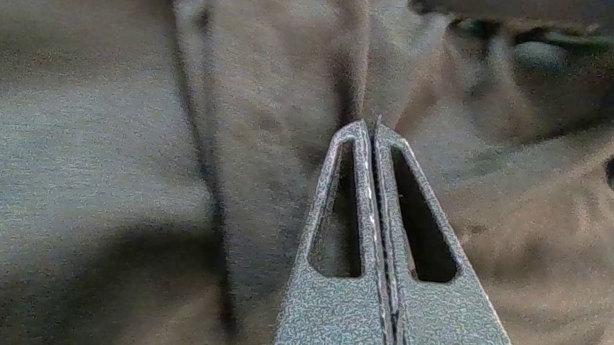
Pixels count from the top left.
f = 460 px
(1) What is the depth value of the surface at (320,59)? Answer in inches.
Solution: 4.9
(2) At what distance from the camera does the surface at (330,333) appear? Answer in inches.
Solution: 2.9
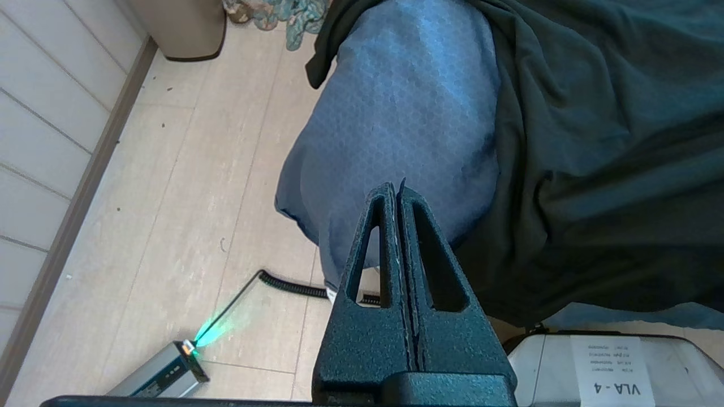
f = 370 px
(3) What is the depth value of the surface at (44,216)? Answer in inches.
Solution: 37.8
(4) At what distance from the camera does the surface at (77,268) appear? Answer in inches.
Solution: 38.4
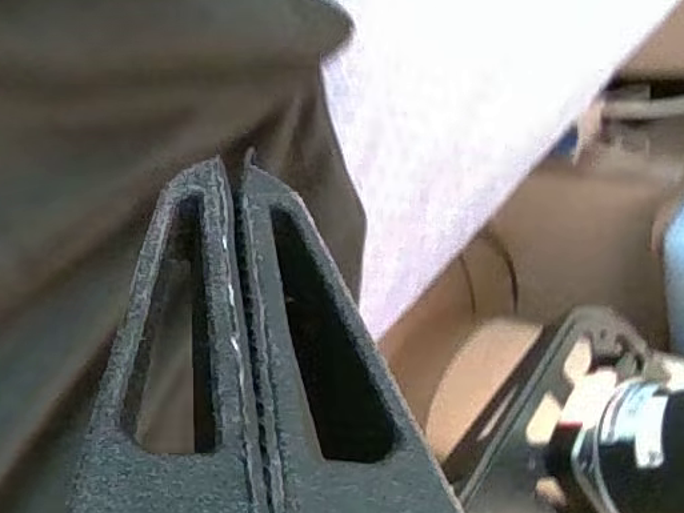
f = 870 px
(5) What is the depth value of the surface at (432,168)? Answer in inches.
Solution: 12.7
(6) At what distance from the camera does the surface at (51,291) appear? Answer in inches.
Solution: 7.3
